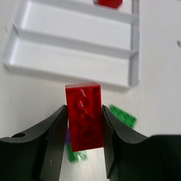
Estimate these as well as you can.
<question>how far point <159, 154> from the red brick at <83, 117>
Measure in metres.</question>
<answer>Approximately 0.102 metres.</answer>
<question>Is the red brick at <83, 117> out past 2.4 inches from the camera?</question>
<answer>Yes.</answer>
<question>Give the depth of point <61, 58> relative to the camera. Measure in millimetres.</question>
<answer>Approximately 326 millimetres.</answer>
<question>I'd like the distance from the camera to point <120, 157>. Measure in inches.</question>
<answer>Approximately 2.4 inches.</answer>
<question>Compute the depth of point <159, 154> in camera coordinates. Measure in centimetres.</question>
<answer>Approximately 3.3 centimetres.</answer>
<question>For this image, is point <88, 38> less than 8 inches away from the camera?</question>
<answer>No.</answer>
